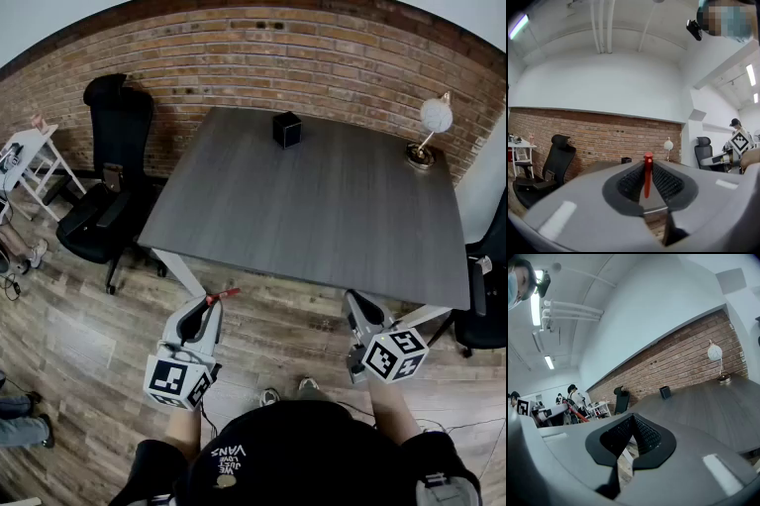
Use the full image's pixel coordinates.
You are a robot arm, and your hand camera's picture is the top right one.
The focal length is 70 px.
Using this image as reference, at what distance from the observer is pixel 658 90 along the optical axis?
1.150m

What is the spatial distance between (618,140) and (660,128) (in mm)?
682

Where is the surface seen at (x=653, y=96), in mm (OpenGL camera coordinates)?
(314, 486, -1114)

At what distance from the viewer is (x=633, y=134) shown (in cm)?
110.1

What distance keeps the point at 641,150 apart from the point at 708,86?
2.804 meters

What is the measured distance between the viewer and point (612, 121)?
3.588ft

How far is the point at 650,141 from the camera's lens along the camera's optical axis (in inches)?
43.77

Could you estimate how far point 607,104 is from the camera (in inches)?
39.14

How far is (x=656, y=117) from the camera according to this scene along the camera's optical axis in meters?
1.048

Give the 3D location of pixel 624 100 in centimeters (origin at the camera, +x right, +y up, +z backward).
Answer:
(-14.3, 37.0, -103.6)

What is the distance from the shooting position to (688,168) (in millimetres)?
64

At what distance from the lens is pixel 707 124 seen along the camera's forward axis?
1.194 meters

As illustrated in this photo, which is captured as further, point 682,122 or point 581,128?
point 682,122

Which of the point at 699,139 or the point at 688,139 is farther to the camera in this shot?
the point at 688,139

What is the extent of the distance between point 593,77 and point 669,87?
53.43 inches

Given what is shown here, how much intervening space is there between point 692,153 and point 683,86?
1.371m

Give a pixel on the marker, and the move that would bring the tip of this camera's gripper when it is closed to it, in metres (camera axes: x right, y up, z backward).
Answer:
(647,174), offset (-0.004, -0.027, 0.001)

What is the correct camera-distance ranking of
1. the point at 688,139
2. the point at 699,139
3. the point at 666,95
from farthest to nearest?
the point at 666,95
the point at 688,139
the point at 699,139
